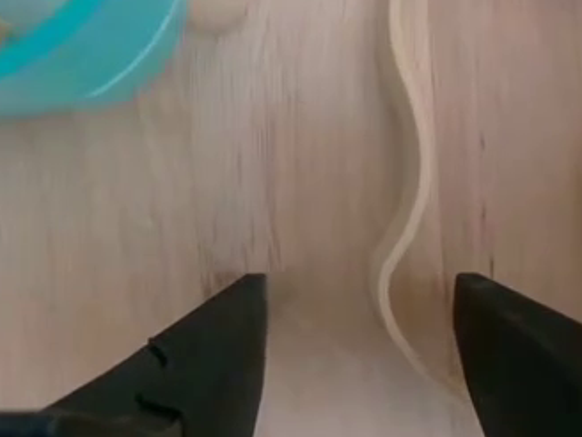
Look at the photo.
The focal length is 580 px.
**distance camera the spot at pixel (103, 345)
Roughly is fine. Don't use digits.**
eleven centimetres

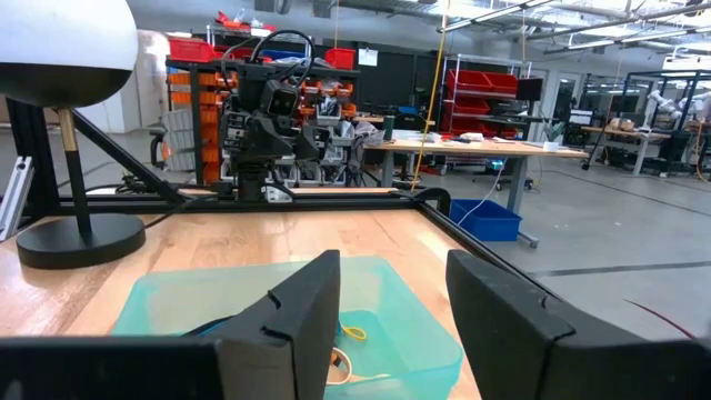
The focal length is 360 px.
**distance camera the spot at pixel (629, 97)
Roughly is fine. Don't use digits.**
five hundred thirty-two centimetres

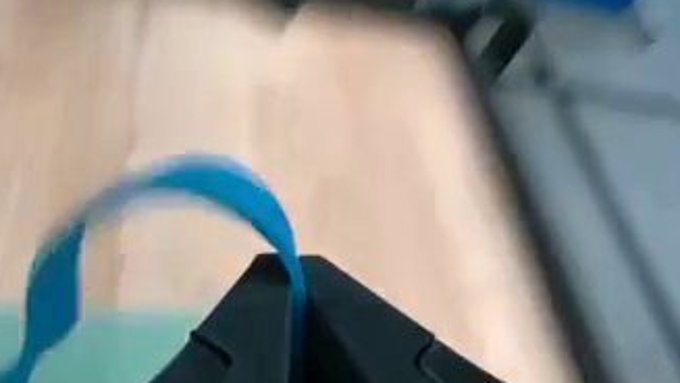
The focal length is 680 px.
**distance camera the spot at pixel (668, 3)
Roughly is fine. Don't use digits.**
three hundred one centimetres

